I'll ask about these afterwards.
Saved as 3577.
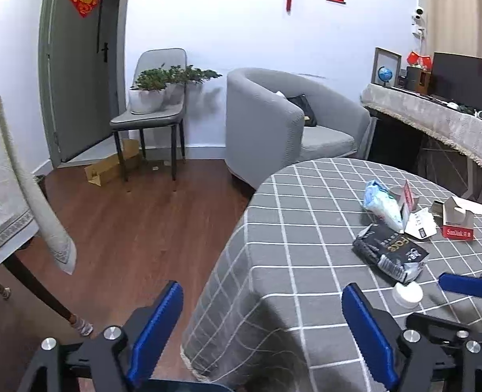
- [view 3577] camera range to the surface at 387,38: 130.1 cm
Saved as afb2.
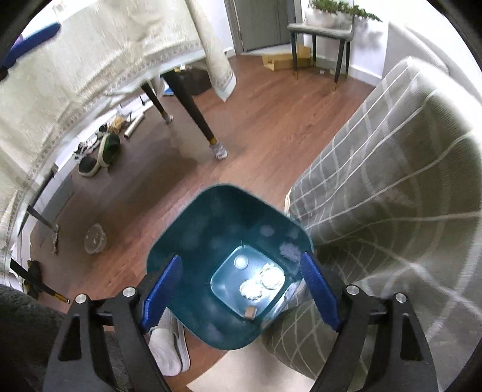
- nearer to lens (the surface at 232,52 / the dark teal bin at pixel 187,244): the dark teal bin at pixel 187,244
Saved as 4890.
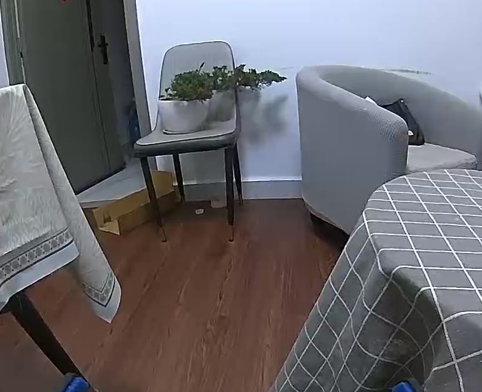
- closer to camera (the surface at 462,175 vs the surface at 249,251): the surface at 462,175
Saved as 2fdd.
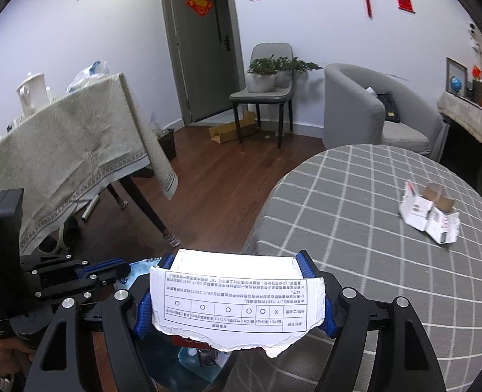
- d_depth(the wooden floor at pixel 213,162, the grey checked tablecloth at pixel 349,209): 120.5 cm
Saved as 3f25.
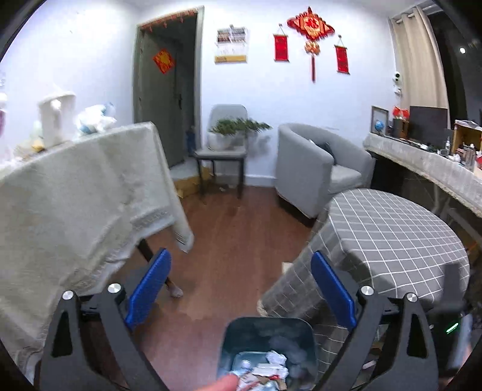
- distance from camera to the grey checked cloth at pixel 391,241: 29.4 cm
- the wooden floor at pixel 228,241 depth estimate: 113.2 cm
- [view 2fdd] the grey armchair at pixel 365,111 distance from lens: 68.7 cm
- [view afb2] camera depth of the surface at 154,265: 28.3 cm
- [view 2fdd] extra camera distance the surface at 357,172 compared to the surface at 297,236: 7.5 cm
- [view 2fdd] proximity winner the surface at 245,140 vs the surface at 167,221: the surface at 167,221
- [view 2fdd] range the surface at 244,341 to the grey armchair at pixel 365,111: 92.6 cm
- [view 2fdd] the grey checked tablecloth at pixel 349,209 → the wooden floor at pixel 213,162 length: 127.1 cm
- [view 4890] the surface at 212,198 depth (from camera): 200.9 cm
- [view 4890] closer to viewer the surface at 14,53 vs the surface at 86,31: the surface at 14,53
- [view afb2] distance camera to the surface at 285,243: 35.5 cm
